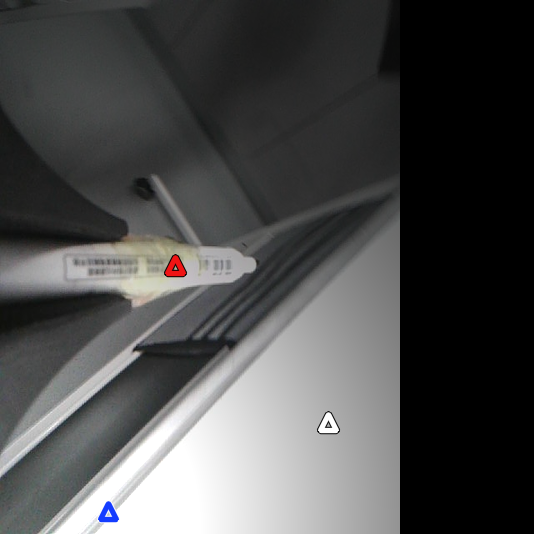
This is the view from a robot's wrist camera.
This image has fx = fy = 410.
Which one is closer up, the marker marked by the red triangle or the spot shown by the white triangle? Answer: The marker marked by the red triangle
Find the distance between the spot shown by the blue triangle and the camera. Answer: About 9.6 inches
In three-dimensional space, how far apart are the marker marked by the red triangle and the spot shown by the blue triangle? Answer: About 7.8 inches
